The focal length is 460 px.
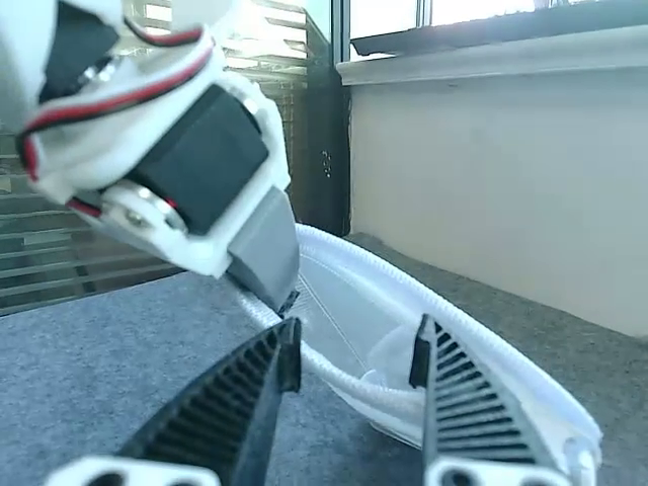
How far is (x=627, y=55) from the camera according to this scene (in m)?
0.38

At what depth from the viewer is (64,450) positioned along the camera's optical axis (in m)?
0.31

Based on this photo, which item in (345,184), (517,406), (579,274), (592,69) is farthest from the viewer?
(345,184)

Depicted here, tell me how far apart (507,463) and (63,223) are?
0.66 m

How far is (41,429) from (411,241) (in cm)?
49.8

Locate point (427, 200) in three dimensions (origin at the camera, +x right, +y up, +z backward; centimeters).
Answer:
(12.8, 5.9, -63.5)

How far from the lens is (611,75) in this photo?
413mm

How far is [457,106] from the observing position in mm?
563

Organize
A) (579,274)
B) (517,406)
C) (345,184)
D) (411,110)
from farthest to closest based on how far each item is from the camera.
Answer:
1. (345,184)
2. (411,110)
3. (579,274)
4. (517,406)

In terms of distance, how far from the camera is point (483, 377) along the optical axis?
9.8 cm

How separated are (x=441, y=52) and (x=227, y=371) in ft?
1.69

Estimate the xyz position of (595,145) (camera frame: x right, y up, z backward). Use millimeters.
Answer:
(249, 94, -438)

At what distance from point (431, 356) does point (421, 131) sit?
55.3 centimetres

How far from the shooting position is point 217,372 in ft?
0.33

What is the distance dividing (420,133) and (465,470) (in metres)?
0.59

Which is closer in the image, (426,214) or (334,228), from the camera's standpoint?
(426,214)

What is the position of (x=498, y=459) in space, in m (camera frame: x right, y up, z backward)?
(0.027, -0.036, -0.077)

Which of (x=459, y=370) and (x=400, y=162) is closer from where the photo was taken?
(x=459, y=370)

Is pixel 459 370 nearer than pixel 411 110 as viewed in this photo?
Yes

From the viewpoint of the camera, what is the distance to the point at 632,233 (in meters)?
0.43

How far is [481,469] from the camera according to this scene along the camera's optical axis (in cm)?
7.2

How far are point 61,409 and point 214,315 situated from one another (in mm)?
179

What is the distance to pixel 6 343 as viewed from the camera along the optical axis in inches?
18.02
